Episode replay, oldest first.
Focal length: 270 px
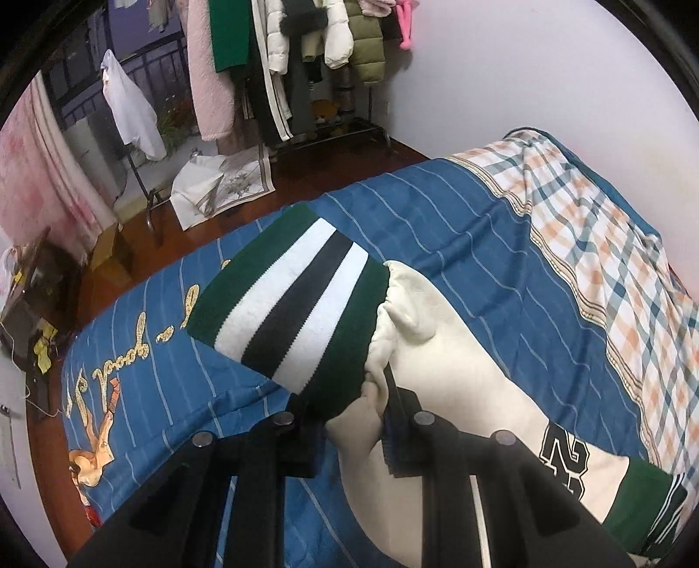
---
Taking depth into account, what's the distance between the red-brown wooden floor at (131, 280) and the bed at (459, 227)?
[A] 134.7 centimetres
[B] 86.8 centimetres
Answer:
A
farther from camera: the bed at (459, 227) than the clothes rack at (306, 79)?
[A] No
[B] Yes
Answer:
A
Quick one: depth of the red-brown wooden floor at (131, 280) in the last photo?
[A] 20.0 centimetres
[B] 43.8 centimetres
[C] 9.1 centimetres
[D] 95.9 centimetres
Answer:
D
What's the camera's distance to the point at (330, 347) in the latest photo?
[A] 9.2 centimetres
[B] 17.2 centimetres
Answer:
A
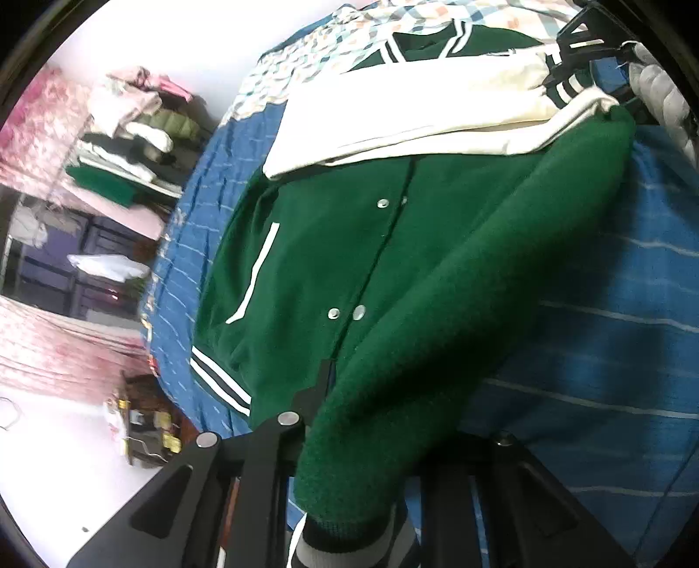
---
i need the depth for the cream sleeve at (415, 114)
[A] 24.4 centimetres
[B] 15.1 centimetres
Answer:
A
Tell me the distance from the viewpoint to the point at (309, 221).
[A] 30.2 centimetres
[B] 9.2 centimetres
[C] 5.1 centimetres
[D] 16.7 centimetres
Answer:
A
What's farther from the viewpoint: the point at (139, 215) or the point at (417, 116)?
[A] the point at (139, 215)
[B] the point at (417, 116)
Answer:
A
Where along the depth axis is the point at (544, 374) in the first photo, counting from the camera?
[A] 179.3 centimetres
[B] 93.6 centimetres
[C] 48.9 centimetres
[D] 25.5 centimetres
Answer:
D
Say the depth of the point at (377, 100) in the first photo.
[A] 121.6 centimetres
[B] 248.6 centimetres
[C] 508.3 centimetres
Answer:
A
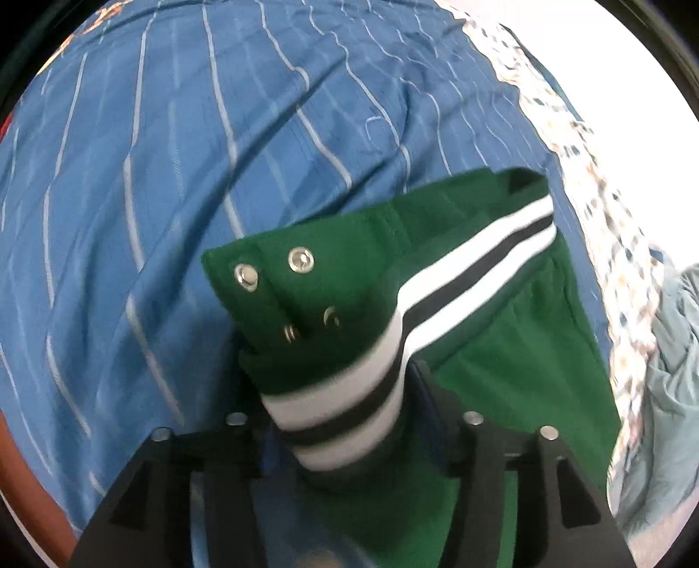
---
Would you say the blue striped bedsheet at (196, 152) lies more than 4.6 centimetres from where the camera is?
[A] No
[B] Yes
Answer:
B
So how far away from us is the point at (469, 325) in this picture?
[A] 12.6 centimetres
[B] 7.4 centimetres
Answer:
A
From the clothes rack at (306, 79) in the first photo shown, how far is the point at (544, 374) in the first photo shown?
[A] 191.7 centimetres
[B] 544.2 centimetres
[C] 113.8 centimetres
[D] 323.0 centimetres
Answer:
C
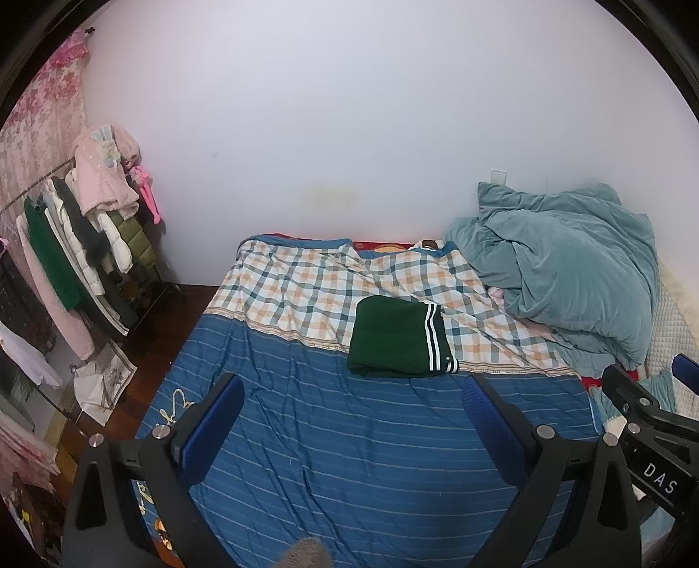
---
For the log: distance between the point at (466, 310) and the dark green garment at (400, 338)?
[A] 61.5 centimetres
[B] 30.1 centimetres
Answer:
B
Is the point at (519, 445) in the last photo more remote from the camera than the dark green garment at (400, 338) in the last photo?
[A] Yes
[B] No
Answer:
B
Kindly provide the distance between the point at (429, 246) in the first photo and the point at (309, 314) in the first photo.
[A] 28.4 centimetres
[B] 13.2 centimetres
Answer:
A
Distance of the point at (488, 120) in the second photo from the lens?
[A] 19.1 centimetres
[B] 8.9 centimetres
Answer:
A
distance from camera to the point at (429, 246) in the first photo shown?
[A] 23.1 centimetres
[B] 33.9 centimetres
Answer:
B
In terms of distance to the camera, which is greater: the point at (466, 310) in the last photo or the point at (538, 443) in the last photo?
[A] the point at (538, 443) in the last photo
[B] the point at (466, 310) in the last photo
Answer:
B
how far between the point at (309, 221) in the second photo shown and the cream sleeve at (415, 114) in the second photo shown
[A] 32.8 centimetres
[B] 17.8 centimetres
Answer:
B
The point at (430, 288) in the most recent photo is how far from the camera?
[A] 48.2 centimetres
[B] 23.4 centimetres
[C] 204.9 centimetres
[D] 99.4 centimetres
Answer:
D
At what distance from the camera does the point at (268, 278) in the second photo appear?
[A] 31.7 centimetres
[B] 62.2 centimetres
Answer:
A
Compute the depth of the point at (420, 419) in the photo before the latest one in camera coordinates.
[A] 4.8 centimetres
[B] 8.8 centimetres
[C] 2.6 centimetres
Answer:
B
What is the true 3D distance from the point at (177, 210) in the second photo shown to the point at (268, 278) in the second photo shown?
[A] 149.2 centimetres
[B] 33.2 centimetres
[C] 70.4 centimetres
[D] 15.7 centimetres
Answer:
C
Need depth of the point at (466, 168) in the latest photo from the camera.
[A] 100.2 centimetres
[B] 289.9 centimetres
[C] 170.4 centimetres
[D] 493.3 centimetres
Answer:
A
